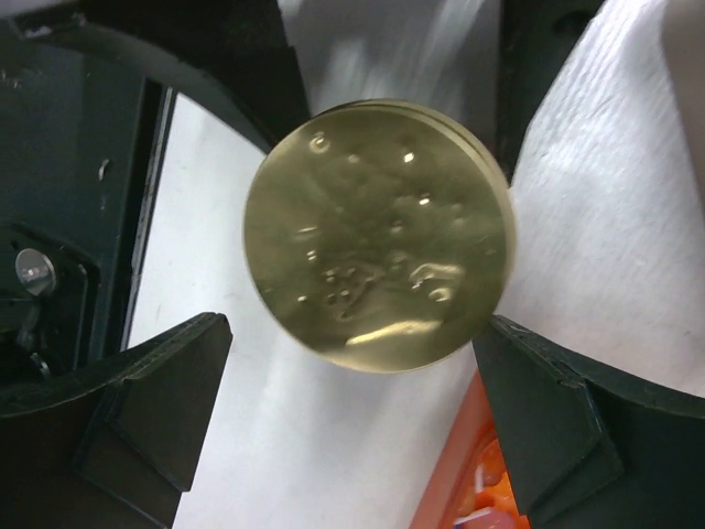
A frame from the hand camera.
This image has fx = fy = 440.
Aligning the TCP with the gold lid requires a shift to the right.
In this image, the depth of the gold lid is roughly 12.6 cm.
